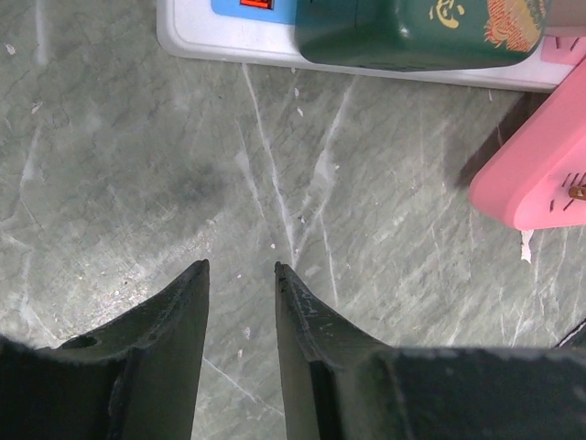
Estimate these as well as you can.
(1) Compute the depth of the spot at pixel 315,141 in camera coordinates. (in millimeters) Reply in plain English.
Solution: The spot at pixel 315,141 sits 198 millimeters from the camera.
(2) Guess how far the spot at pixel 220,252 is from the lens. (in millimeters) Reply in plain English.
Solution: Looking through the camera, the spot at pixel 220,252 is about 192 millimeters away.
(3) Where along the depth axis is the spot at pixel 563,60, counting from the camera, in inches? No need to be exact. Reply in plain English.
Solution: Seen from the camera, the spot at pixel 563,60 lies at a depth of 8 inches.
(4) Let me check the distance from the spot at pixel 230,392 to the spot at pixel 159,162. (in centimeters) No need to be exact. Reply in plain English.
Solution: The spot at pixel 230,392 and the spot at pixel 159,162 sit about 13 centimeters from each other.
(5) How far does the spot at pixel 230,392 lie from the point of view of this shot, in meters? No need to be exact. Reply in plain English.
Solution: The distance between the lens and the spot at pixel 230,392 is 0.22 meters.
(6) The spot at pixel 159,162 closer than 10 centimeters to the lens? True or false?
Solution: False.
